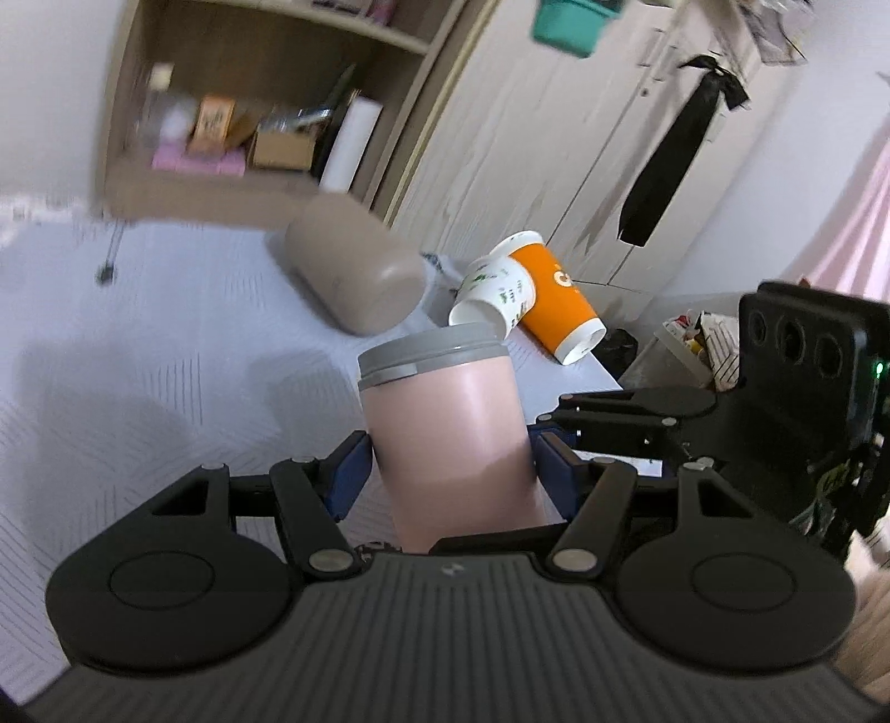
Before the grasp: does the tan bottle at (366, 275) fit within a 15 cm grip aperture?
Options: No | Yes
Yes
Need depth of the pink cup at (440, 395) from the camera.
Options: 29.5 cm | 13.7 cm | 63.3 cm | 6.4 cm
13.7 cm
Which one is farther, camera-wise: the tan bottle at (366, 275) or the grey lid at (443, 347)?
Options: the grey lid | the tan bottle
the tan bottle
